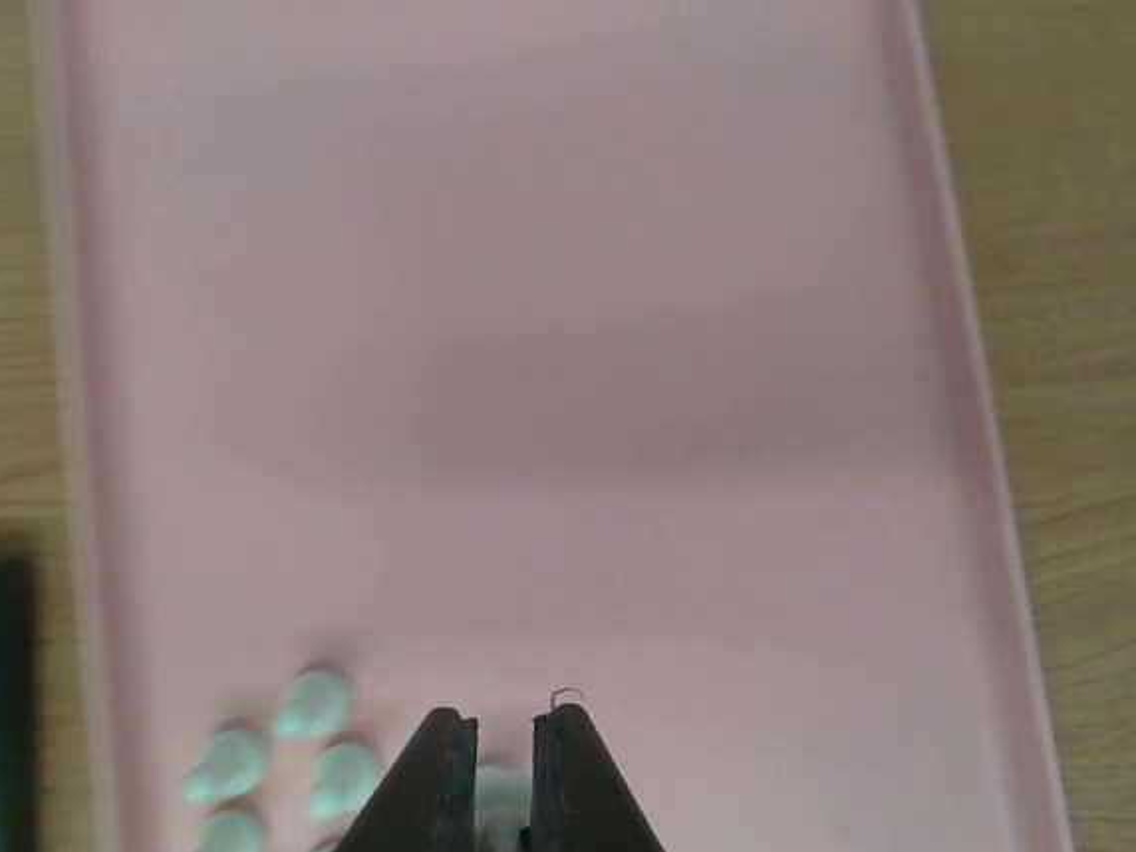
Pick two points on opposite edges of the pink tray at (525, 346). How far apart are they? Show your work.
Actual size ≈ 23.5 cm
Opposite edges: (78, 476), (1001, 476)
Size in pixels = 1001 − 78 = 923 px
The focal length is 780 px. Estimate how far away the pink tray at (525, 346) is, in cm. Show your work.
Distance from the camera = focal length × actual size ÷ size in pixels = 780 × 23.5 ÷ 923 = 19.9 cm
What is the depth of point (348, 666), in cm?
19.4
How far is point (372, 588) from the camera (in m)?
0.196
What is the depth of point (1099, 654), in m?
0.187
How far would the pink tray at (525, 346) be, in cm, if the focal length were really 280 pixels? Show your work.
Distance from the camera = focal length × actual size ÷ size in pixels = 280 × 23.5 ÷ 923 = 7.1 cm
